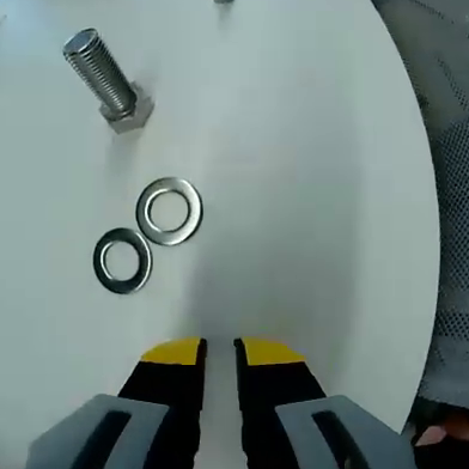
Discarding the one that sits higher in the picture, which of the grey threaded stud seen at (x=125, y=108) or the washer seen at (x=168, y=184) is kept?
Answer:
The washer.
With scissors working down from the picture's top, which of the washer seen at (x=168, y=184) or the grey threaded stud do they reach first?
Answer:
The grey threaded stud.
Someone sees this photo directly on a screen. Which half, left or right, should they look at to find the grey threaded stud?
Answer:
Left.
